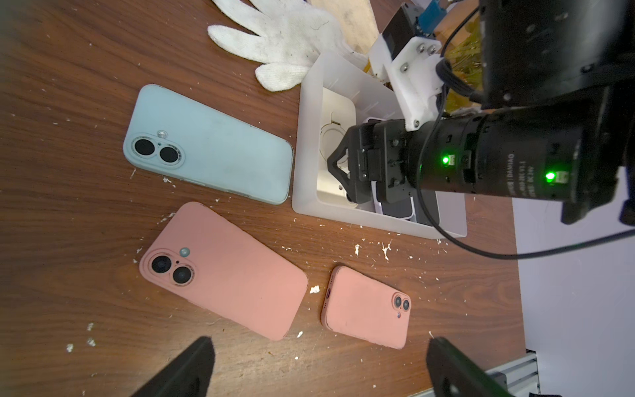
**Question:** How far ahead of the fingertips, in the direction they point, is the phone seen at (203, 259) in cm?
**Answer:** 10.6

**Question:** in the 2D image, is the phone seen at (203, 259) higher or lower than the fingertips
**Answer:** higher

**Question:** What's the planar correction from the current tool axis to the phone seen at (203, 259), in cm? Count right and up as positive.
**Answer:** (-10.7, -4.6)

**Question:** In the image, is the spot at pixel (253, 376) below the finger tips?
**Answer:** yes

